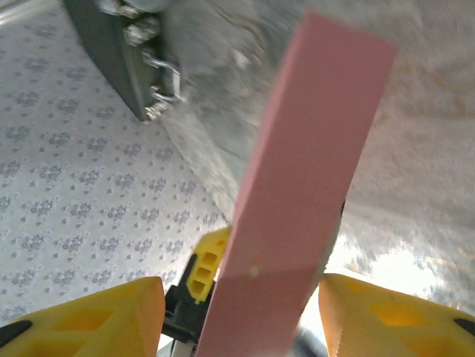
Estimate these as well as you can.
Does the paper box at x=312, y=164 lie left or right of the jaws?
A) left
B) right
B)

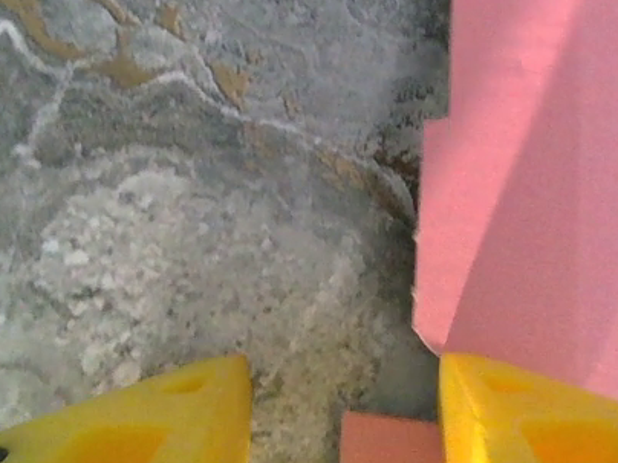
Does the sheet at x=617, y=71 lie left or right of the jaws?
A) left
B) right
B)

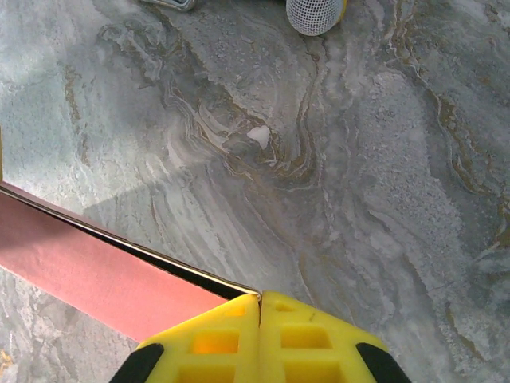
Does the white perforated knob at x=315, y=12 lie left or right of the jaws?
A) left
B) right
B)

